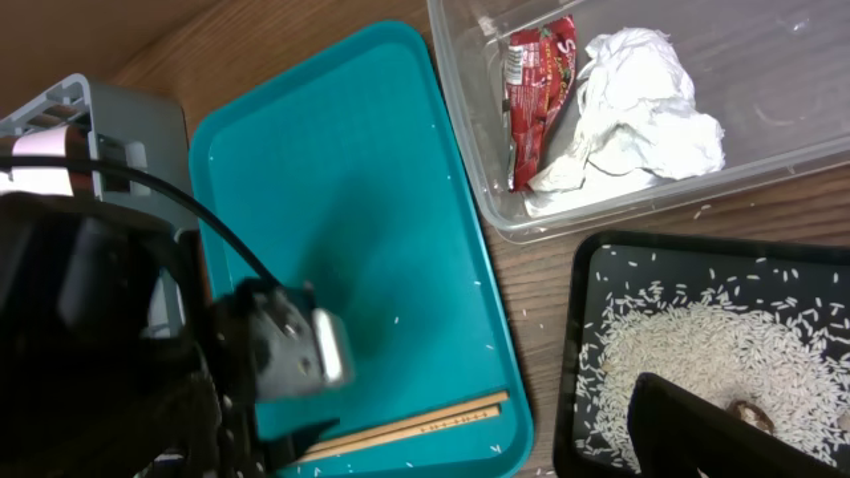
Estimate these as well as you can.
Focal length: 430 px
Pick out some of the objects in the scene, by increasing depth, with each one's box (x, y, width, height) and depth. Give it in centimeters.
1. crumpled white tissue: [530, 28, 194, 165]; 28.4 cm
2. black tray: [554, 231, 296, 246]; 28.5 cm
3. clear plastic bin: [429, 0, 421, 243]; 28.8 cm
4. red snack wrapper: [505, 16, 71, 175]; 33.1 cm
5. wooden chopstick: [305, 390, 204, 64]; 35.0 cm
6. wooden chopstick: [296, 405, 205, 58]; 35.1 cm
7. teal plastic tray: [190, 23, 344, 455]; 42.2 cm

